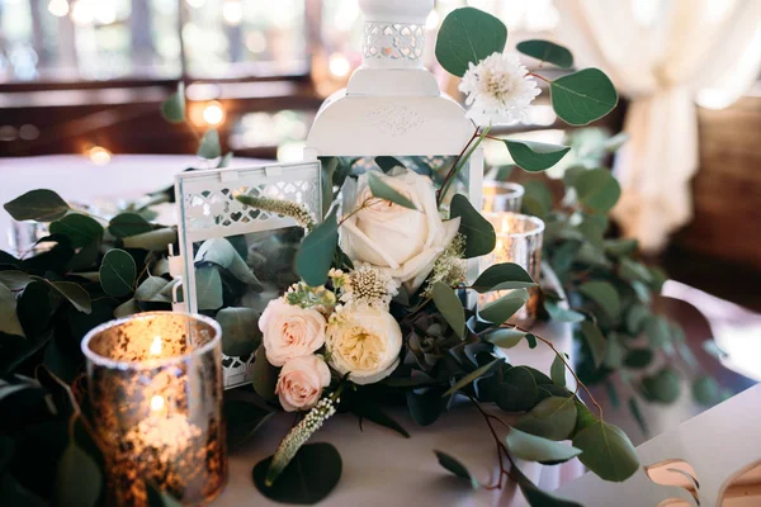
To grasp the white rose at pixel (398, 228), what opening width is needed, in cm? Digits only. 7.2
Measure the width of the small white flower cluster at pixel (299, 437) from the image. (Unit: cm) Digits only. 1.1
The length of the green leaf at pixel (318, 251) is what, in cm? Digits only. 4.7
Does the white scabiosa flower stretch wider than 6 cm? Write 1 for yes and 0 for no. 0
